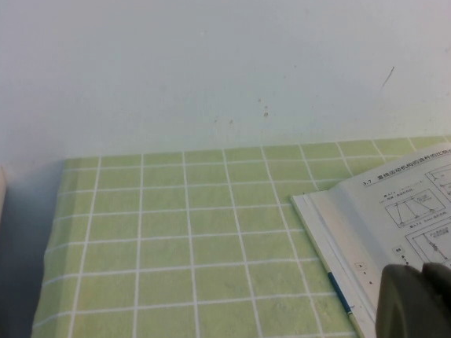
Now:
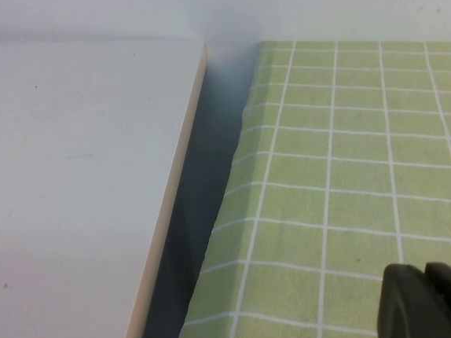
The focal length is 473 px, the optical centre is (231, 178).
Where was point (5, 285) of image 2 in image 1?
out of view
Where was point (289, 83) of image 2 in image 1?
[94, 213]
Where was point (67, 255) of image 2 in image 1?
out of view
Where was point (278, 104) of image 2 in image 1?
[82, 243]
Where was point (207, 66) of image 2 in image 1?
[8, 187]
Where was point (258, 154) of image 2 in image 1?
[59, 316]
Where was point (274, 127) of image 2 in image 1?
[78, 276]
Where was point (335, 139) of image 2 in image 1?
[142, 281]
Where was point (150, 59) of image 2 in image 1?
out of view
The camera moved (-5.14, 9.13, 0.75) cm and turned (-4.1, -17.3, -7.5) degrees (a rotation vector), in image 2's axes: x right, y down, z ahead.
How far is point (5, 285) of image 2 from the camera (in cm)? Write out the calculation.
Same point in image 1: out of view, so can't triangulate
Estimated depth: about 31.5 cm
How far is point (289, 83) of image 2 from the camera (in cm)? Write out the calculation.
Same point in image 1: (94, 213)
Lens distortion: small
With the camera's turn undone = (94, 213) rotated by (4.1, 17.3, 7.5) degrees = (239, 170)
Parallax in y = 170 - 83 = 87 px
Pixels from centre = 170 - 178 = -8 px
Depth = (focal length * move down - pixels from centre * move ahead) / parallax = (473 * 9.13 - (-8) * 0.75) / 87 = (4318.49 - (-6)) / 87 = 4324.49 / 87 = 49.7 cm
